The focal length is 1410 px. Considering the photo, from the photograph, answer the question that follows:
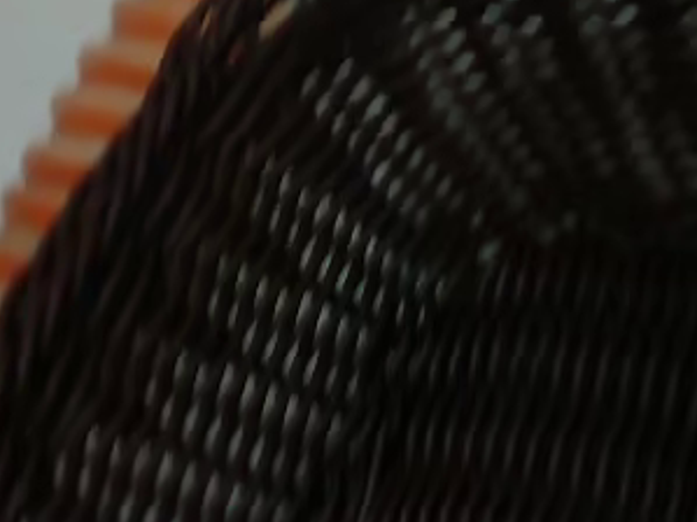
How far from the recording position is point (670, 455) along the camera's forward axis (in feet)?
1.02

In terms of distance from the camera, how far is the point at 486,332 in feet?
1.15

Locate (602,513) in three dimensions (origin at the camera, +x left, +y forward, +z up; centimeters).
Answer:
(-5.6, 31.1, -5.6)

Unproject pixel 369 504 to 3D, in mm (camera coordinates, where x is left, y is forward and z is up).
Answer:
(-5, 342, -58)

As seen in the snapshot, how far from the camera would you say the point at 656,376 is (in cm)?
32.1

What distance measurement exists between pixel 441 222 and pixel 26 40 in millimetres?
214

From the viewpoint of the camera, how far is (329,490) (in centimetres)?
34.6

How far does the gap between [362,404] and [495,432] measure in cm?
3.7

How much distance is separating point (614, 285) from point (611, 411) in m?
0.03

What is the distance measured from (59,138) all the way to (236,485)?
0.12 meters

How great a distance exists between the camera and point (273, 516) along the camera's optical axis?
33.9 centimetres

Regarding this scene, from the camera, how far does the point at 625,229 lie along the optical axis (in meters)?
0.34

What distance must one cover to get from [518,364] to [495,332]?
12 millimetres

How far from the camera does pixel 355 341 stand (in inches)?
13.96

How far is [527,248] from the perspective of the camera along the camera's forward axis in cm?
35.5

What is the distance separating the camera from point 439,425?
0.34 metres

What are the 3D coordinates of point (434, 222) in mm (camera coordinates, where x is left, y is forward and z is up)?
(-22, 357, 10)
